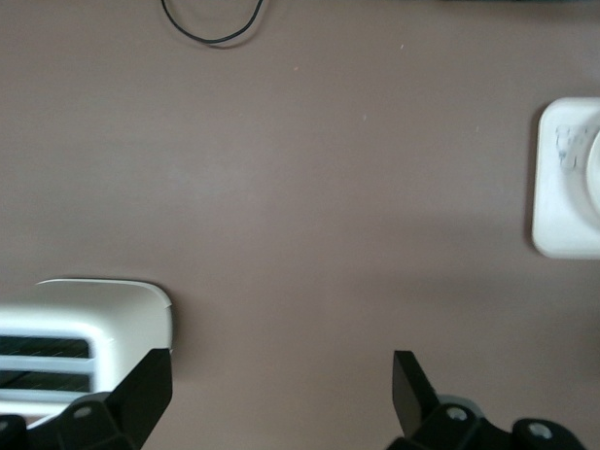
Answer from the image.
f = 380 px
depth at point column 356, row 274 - 57 cm
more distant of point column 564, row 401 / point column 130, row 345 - point column 564, row 401
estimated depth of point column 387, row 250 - 56 cm
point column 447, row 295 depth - 56 cm
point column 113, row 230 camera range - 58 cm
